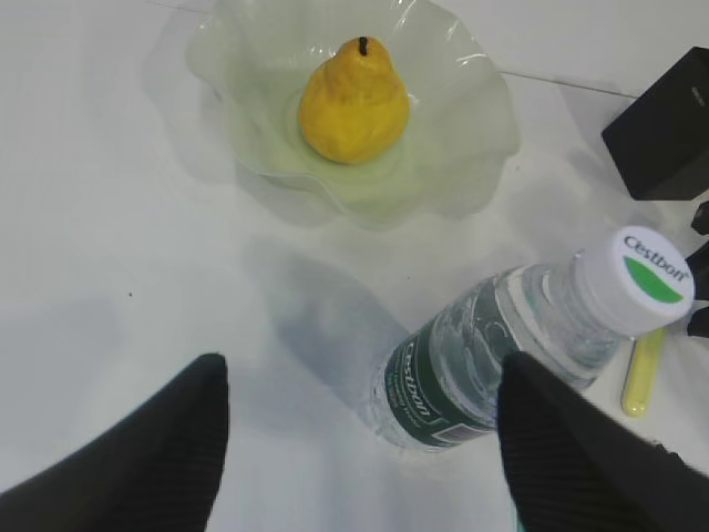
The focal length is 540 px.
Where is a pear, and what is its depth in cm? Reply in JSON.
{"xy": [352, 103], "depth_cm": 32.9}
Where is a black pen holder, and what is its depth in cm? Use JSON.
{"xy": [671, 140], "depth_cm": 43.1}
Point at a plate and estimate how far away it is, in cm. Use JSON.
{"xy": [475, 133], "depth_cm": 39.6}
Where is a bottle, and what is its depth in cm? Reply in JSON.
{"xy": [521, 333], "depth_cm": 19.7}
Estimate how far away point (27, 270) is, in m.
0.280
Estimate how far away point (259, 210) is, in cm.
34.1
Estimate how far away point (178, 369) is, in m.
0.281
